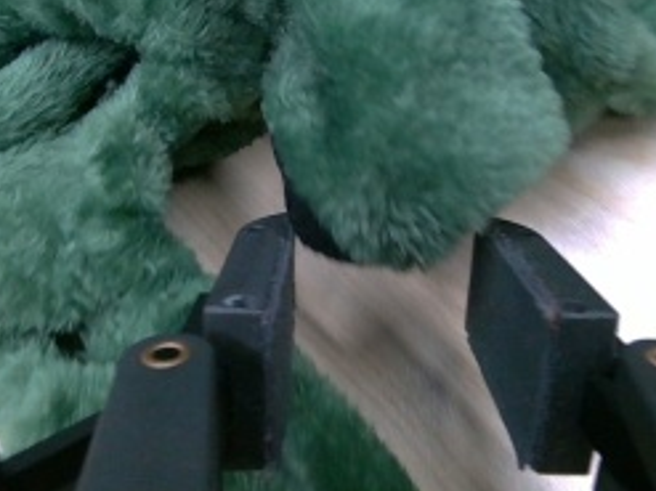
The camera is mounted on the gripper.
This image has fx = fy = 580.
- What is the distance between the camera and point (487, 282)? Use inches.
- 3.4 inches
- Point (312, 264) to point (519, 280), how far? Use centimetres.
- 6.3 centimetres
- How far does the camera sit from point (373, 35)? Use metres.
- 0.080 metres
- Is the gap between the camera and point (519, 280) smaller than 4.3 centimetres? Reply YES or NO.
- NO
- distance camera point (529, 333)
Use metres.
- 0.071 metres
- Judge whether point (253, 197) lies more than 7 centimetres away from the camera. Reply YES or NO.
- YES
